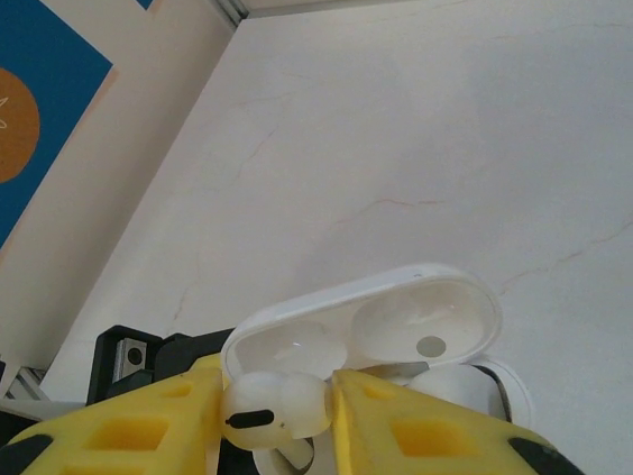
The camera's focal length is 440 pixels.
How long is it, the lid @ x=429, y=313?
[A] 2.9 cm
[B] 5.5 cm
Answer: B
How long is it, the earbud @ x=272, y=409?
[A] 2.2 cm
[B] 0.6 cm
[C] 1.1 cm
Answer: A
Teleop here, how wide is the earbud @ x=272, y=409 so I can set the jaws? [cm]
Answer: 1.4 cm
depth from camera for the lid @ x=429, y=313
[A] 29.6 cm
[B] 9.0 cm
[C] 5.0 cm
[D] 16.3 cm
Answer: B
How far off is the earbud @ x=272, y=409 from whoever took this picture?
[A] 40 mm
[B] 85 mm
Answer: B
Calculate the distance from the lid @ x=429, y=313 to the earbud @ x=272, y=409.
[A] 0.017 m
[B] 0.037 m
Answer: B
